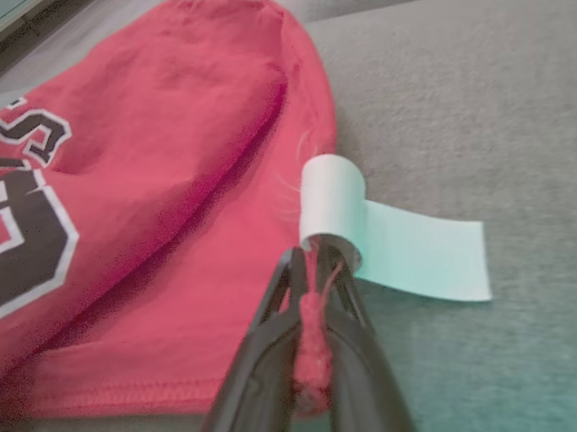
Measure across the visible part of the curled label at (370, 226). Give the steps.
Real size ≈ 5.2 cm
Endpoints: (301, 194), (489, 282)
Apparent size = √((489 - 301)² + (282 - 194)²) = 208 px
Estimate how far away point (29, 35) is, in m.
2.15
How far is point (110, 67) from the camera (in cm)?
17.1
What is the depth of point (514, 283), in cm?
10.3
